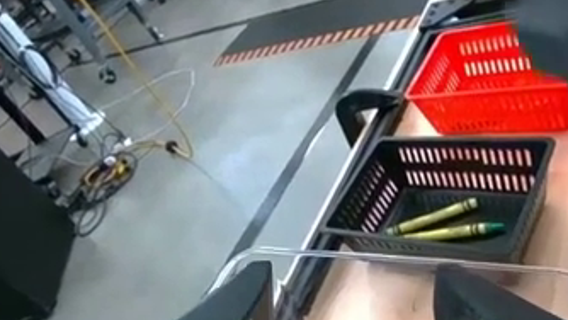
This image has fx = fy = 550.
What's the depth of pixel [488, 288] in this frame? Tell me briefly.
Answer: Depth: 0.09 m.
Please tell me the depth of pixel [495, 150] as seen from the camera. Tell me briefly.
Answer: Its depth is about 0.42 m.
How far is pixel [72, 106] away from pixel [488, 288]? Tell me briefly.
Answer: Estimated: 3.64 m.
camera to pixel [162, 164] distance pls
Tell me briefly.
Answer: Pixel [162, 164] sits about 2.81 m away.
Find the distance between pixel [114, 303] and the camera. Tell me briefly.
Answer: Estimated at 2.08 m.
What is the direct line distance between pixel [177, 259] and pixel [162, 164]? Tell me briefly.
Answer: It's about 0.81 m.
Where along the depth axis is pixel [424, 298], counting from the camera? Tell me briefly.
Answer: 0.41 m, roughly.
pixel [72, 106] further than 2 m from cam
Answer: yes
